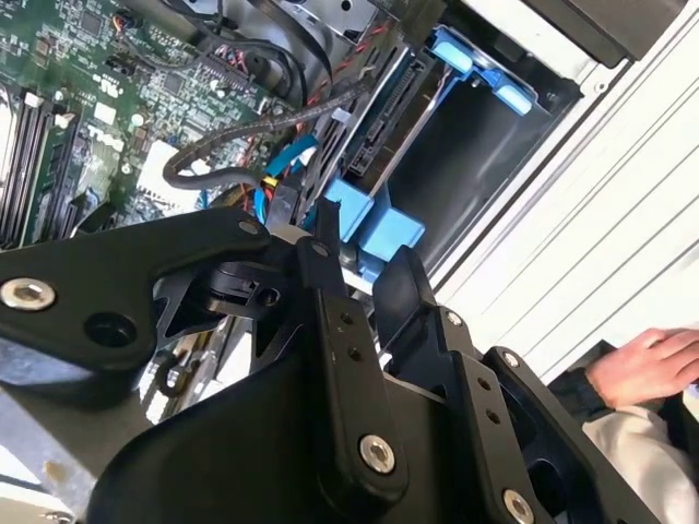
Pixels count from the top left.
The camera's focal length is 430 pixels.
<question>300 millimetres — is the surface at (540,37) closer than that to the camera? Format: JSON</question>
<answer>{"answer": true}</answer>
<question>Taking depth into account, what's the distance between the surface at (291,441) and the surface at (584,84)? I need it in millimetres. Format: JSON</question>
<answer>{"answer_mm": 167}</answer>
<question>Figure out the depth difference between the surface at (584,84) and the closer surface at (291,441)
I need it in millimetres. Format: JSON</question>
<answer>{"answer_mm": 94}</answer>
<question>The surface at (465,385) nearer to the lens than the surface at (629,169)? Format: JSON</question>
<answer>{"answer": true}</answer>
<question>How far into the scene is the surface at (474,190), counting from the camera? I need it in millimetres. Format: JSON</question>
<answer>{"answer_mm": 221}</answer>
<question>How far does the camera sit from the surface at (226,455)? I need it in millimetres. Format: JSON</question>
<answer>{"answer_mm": 62}</answer>
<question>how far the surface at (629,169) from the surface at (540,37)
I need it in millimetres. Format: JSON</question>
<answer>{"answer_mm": 254}</answer>
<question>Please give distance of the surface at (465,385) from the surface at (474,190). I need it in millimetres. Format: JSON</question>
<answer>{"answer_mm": 150}</answer>
